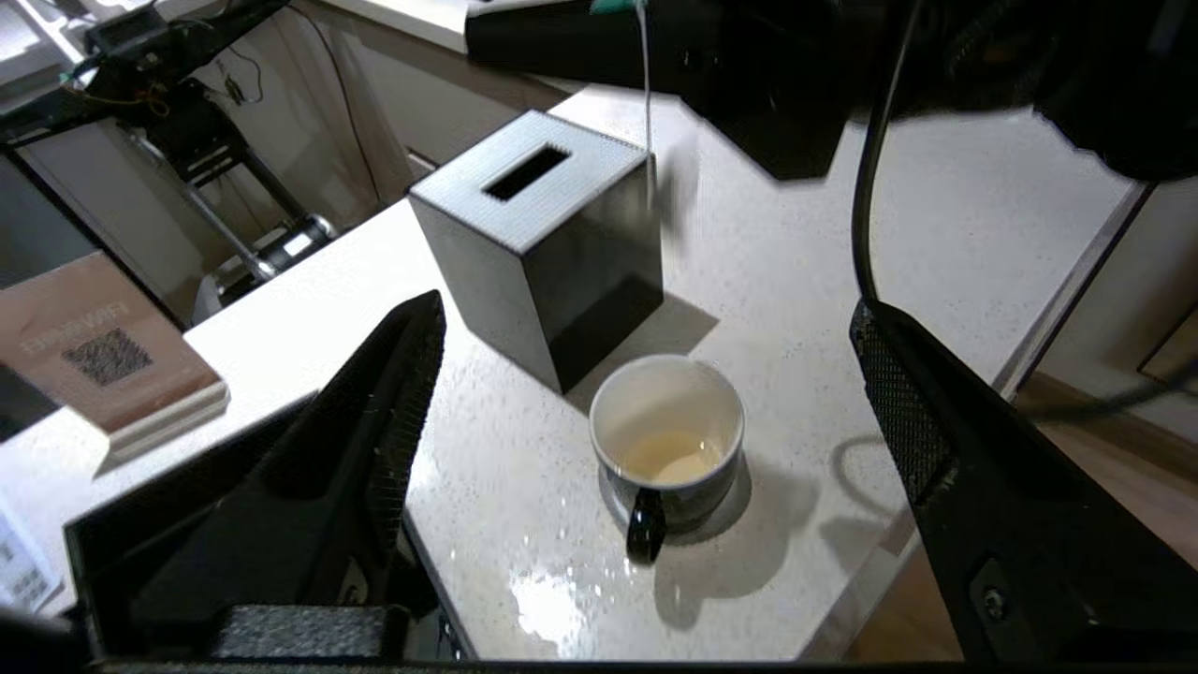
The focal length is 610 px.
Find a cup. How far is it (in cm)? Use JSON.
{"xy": [667, 413], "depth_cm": 40.3}
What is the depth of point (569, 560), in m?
0.408
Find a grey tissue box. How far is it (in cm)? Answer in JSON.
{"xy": [543, 235], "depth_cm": 38.9}
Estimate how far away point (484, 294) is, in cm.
46.9
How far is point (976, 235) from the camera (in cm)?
54.3
